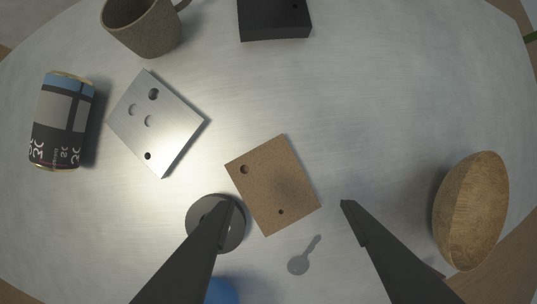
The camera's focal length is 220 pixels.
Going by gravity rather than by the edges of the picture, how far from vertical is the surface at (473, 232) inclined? 35°.
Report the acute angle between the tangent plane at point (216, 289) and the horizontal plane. 85°.
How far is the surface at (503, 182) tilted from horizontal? 84°.
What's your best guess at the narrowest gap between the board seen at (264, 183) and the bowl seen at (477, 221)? 142 mm.
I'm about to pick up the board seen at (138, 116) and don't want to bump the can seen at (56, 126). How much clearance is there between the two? 30 mm.
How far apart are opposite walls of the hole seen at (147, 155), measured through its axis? 8 mm.
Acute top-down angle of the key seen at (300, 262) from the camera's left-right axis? 67°.
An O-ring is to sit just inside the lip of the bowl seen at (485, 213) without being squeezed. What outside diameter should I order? 155 mm.
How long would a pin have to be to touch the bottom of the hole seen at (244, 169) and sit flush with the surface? 9 mm.
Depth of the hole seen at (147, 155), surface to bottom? 13 mm.
